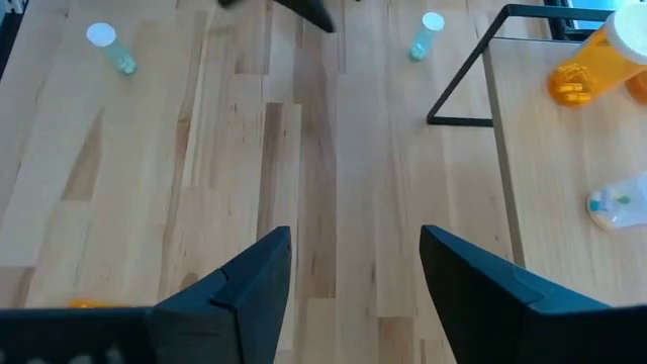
Relative to the gripper, how far over to the left or right is the white cap seen at column 102, row 34?
A: 25.8 cm right
B: 25.8 cm left
B
Moving forward 20 cm along where it's aimed, does the hand stay short of the white cap seen at column 102, row 34?
A: No
B: Yes
B
How far apart are the jaw tips and the orange vial seen at column 608, row 61?
A: 64.9 cm
B: 108.6 cm
C: 23.2 cm
D: 38.8 cm
C
